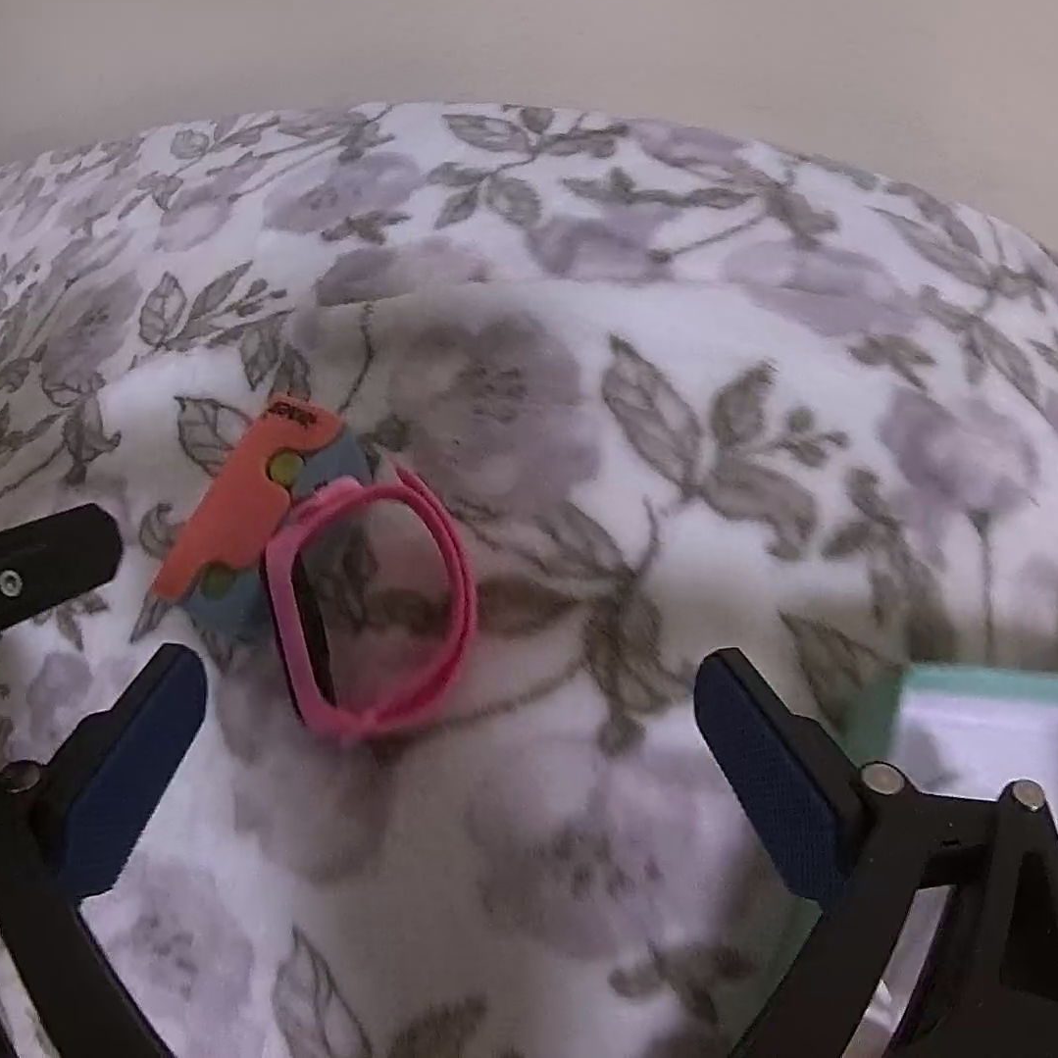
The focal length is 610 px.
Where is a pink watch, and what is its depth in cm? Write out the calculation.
Pixel: (410, 706)
Edges: (343, 478), (405, 729)
Size in the image = √((405 − 343)² + (729 − 478)²) = 259 px
True size ≈ 6.1 cm
Distance from the camera = focal length × true size ÷ size in the image = 610 × 6.1 ÷ 259 = 14.4 cm
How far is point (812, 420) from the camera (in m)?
0.16
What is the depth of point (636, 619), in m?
0.14
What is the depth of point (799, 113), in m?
0.21
